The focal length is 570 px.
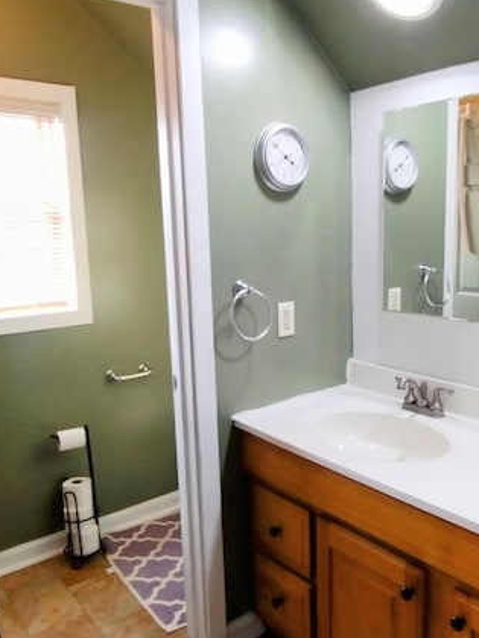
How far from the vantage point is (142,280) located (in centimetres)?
274

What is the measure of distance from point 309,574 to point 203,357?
737 mm

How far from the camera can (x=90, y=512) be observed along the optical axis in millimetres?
2594

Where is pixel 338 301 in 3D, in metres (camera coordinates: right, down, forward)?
(0.38, -0.06, 2.12)

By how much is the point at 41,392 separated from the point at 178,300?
3.55ft

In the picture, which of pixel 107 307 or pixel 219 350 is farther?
pixel 107 307

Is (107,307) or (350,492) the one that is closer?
(350,492)

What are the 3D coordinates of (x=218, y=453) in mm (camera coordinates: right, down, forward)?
(-61, 438, 1868)

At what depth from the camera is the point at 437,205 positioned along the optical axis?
181cm

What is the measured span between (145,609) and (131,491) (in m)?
0.68

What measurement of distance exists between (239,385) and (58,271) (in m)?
1.12

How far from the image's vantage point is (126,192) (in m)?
2.64

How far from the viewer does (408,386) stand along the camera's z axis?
1.92m

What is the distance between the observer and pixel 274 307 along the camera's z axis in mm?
1943

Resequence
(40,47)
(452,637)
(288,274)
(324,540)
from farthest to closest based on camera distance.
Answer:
(40,47) > (288,274) > (324,540) > (452,637)

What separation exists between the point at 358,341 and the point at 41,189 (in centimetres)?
148

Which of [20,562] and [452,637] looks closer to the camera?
[452,637]

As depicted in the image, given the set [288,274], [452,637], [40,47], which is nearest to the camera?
[452,637]

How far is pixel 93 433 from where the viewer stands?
2.69 metres

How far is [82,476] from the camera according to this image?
106 inches

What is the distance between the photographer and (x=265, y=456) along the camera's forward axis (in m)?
1.82

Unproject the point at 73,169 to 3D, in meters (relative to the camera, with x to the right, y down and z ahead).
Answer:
(-0.70, -0.64, 2.50)

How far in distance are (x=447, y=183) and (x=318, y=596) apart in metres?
1.34
